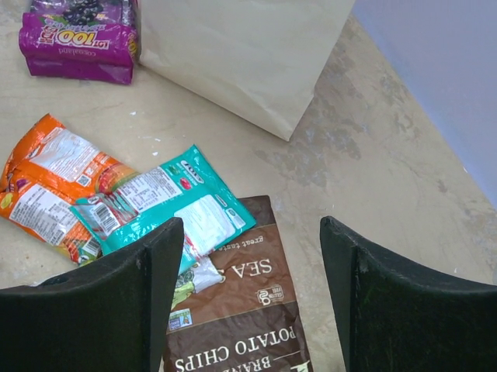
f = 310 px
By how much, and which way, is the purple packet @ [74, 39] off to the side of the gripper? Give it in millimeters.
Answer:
Left 231 mm
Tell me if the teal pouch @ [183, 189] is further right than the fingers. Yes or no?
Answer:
No
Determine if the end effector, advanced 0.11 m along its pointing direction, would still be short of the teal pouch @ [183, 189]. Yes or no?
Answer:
Yes
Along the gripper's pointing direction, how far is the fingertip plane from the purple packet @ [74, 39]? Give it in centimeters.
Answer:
31.8 cm
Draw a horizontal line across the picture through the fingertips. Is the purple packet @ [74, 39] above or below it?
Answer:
Above
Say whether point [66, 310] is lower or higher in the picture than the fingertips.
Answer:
Lower
